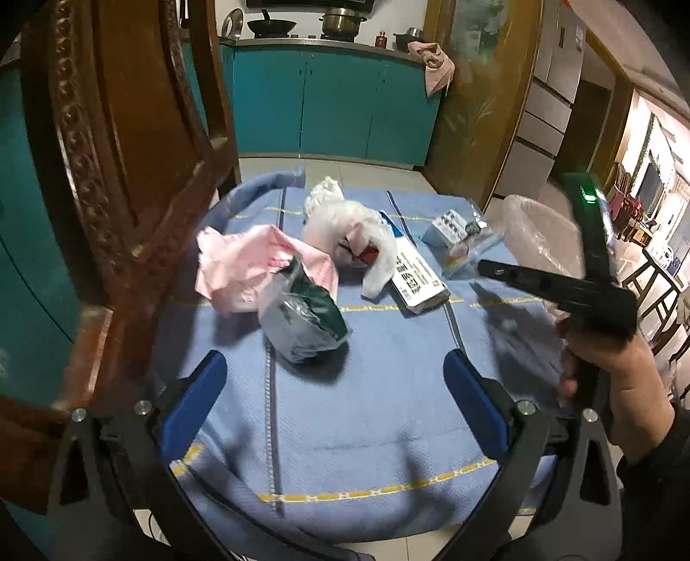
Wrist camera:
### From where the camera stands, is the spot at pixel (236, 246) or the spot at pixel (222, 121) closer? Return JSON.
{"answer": "spot at pixel (236, 246)"}

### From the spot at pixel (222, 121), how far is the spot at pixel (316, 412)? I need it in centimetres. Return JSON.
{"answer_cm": 33.8}

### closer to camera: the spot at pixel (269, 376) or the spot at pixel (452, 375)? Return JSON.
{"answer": "spot at pixel (452, 375)"}

